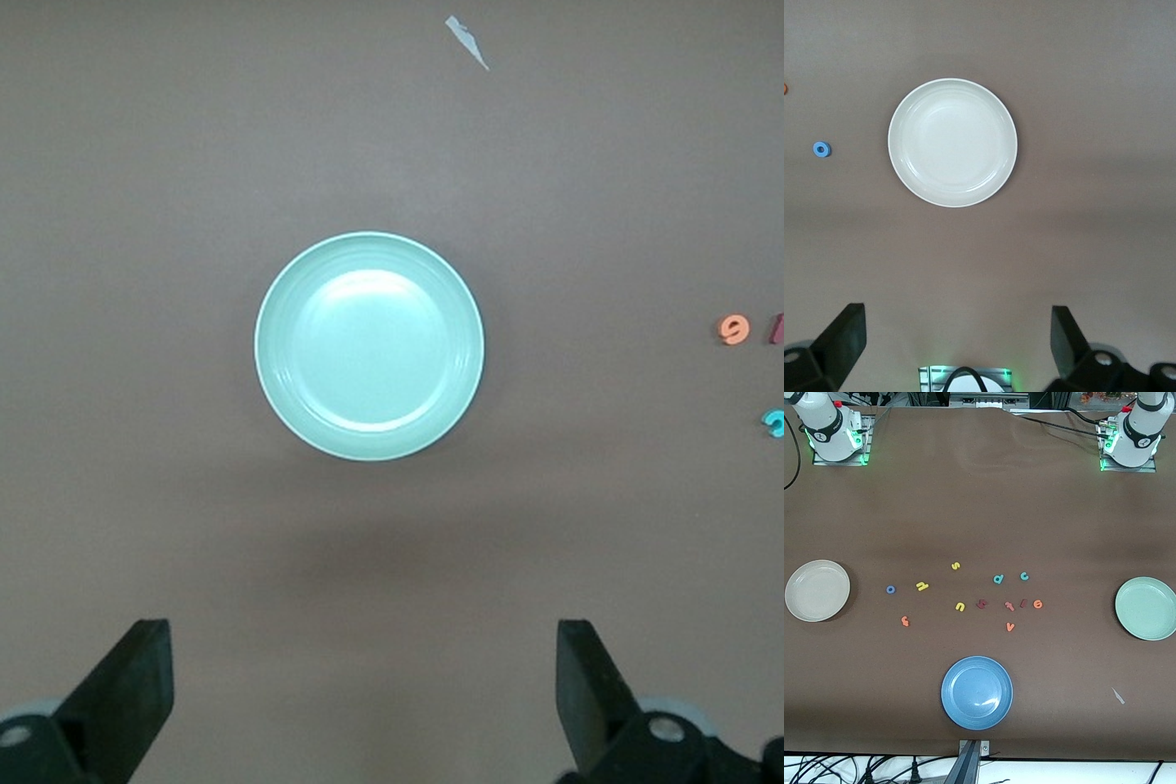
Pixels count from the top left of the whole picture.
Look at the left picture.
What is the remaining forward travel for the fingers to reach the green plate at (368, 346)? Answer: 423 mm
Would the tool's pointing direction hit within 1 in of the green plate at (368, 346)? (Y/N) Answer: N
